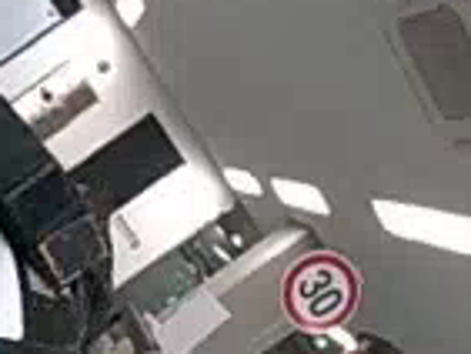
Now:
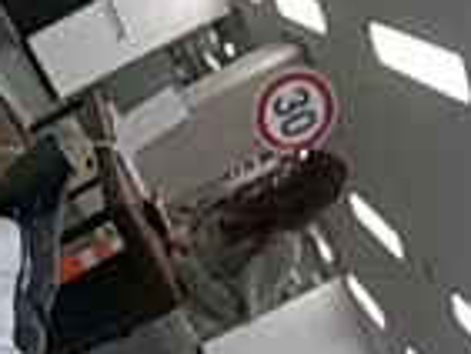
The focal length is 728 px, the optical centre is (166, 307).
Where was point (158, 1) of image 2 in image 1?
[164, 209]
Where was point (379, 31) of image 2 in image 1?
[382, 206]
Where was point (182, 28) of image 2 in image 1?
[189, 229]
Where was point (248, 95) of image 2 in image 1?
[270, 282]
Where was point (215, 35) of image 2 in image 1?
[221, 229]
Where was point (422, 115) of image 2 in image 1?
[442, 276]
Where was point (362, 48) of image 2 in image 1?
[369, 223]
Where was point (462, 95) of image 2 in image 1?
out of view
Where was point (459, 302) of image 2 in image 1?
out of view
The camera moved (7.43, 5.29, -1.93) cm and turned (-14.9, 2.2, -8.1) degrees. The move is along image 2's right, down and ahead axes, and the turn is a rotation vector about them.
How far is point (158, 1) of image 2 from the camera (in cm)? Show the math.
Same point in image 1: (164, 209)
Lens distortion: small
Corrected for the turn = (164, 209) rotated by (14.9, -2.2, 8.1) degrees = (164, 4)
Parallax in x = 164 − 158 = 6 px, too small to triangulate
Depth ≈ 742.8 cm
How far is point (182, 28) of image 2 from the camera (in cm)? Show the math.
Same point in image 1: (189, 229)
Lens distortion: small
Corrected for the turn = (189, 229) rotated by (14.9, -2.2, 8.1) degrees = (187, 30)
Parallax in x = 187 − 182 = 5 px, too small to triangulate
Depth ≈ 750.5 cm
